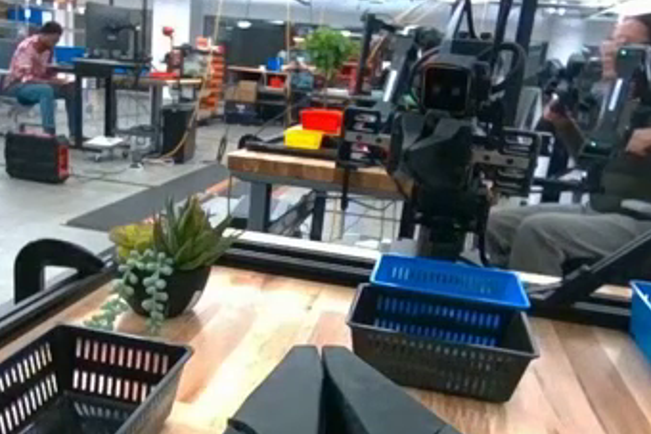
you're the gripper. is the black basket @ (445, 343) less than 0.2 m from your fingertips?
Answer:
no
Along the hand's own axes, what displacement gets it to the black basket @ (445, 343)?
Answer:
right: 0.126 m; down: 0.168 m; forward: 0.347 m
